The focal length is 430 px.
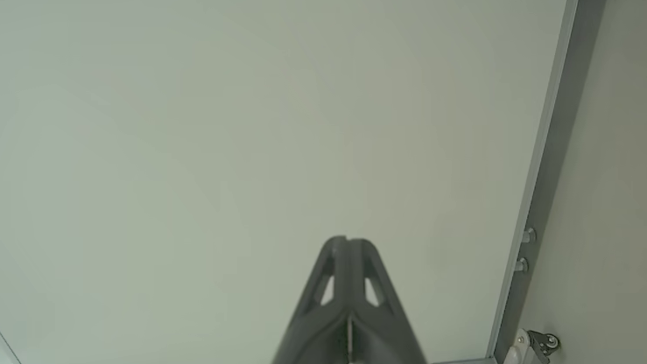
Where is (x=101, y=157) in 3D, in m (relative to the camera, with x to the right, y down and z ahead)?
(-0.418, -0.045, 0.830)

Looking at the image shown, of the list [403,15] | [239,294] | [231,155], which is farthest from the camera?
[239,294]

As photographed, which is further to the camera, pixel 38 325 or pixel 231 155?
pixel 38 325

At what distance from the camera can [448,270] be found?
3.230ft

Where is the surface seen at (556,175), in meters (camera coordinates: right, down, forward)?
(0.508, -0.016, 0.919)

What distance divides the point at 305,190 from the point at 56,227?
530mm

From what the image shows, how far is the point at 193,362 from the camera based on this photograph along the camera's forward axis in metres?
1.099

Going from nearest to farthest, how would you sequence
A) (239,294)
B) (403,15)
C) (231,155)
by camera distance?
(403,15) < (231,155) < (239,294)

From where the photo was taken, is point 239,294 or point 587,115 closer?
point 587,115

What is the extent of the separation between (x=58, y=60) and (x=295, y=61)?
1.305ft

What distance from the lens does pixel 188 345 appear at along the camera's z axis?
106.7 centimetres

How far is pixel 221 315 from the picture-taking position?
1.024 meters

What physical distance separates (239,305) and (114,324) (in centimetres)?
32.1

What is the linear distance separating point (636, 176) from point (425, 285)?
1.616 ft

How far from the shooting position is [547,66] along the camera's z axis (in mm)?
778

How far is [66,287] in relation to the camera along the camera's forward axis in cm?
96.9

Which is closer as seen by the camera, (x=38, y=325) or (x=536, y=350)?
(x=536, y=350)

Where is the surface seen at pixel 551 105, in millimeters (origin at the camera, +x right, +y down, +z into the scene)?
(428, -144, 810)

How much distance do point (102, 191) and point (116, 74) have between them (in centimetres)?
23.6

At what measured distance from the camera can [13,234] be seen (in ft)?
2.952

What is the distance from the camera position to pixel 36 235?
90.4cm

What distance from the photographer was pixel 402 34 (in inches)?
29.63

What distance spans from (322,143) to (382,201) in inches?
7.02
